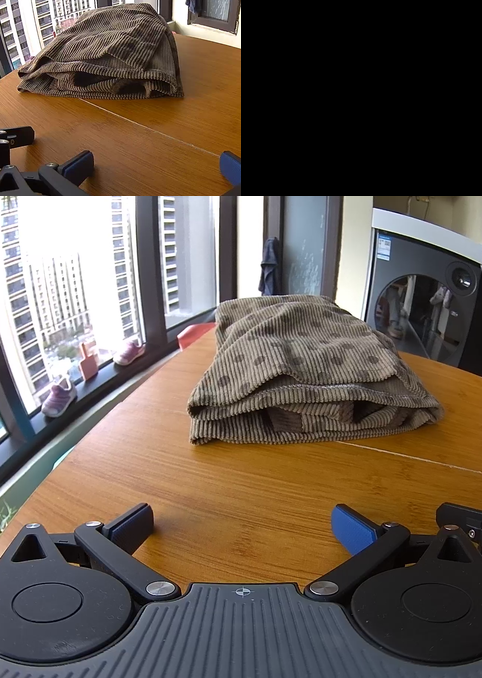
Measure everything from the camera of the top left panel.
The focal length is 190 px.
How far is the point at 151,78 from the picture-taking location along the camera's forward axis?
0.613 ft

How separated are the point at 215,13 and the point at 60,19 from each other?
1.238m

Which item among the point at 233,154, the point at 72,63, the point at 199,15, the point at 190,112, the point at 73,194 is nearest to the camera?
the point at 73,194

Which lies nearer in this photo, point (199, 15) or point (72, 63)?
point (72, 63)

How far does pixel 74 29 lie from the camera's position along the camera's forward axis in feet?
0.884

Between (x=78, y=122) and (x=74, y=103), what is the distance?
3.5cm

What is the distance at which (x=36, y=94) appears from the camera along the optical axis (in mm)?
249

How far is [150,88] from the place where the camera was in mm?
194

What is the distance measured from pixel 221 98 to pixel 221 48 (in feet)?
0.508

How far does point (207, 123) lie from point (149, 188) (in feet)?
0.274

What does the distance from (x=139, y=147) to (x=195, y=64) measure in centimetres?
16.2

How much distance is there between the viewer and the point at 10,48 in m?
0.891

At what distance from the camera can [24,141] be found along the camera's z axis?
165 millimetres

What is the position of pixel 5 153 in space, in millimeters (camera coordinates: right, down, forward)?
(-90, 39, 126)

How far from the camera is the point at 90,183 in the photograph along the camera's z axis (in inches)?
5.25

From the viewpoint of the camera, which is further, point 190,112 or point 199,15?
point 199,15

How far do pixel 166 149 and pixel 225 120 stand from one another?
0.068 metres

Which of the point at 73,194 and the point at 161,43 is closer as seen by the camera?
the point at 73,194

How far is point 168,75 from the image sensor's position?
18.8 centimetres

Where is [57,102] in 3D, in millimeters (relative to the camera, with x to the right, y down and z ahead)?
(-76, 5, 225)

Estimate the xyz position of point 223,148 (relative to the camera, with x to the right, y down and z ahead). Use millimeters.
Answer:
(83, 41, 139)

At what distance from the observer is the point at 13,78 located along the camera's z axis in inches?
12.10

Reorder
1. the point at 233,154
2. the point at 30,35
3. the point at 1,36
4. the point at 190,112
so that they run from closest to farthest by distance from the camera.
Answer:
the point at 233,154 < the point at 190,112 < the point at 1,36 < the point at 30,35
